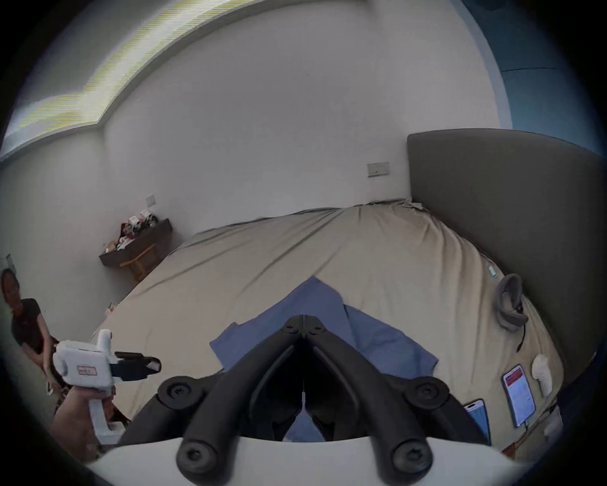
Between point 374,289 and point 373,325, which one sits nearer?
point 373,325

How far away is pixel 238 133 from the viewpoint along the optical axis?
113.0 cm

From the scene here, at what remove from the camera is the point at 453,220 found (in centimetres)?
70.6

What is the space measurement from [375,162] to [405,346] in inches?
47.51

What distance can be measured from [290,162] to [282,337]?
1307mm

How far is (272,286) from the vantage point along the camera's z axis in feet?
2.166

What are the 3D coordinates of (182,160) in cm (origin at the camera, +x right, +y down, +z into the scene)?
(-106.1, -72.4, 123.8)

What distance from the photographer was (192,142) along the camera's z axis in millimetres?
1161

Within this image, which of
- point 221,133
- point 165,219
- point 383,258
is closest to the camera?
point 383,258

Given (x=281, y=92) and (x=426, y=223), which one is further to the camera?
(x=281, y=92)

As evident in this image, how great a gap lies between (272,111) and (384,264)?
1.219 m

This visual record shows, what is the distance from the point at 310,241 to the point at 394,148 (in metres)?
0.945

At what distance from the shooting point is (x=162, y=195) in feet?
4.590

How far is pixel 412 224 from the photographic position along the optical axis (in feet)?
2.837

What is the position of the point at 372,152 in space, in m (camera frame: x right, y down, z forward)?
(0.496, -0.651, 1.130)

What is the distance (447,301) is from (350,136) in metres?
1.156

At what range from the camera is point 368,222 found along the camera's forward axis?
100.2 cm

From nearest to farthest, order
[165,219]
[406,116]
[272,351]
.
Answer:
[272,351]
[406,116]
[165,219]

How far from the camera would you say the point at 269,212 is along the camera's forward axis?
1.422 meters

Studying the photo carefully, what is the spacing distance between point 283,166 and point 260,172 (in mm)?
179

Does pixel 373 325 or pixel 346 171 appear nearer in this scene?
pixel 373 325

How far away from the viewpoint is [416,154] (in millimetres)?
953

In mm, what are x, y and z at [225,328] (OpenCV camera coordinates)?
(-253, 275, 509)
